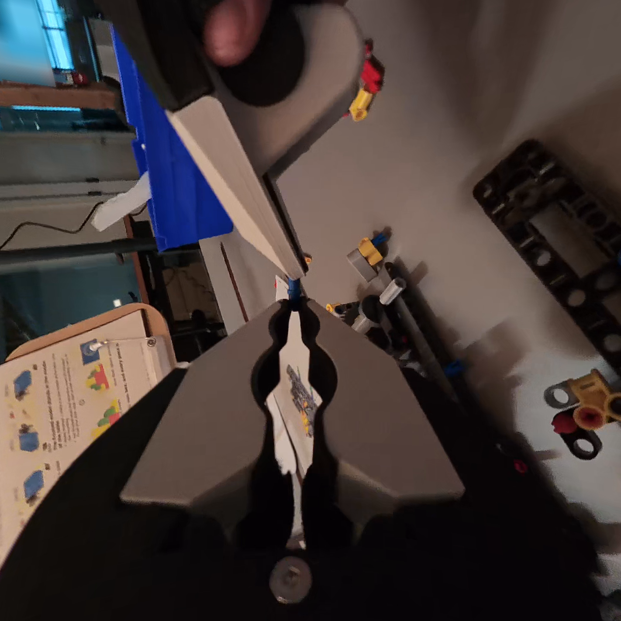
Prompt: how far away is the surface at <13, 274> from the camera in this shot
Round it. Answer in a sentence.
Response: The image puts the surface at <13, 274> at a depth of 388 centimeters.

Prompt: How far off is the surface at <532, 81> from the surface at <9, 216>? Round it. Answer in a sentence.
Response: The distance from the surface at <9, 216> to the surface at <532, 81> is 554 centimeters.

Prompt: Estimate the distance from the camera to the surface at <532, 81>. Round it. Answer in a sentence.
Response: The surface at <532, 81> sits 13 centimeters from the camera.

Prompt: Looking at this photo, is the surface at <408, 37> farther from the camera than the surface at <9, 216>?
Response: no

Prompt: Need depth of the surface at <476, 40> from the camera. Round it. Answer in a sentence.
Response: Relative to the camera, the surface at <476, 40> sits at a depth of 14 centimeters.

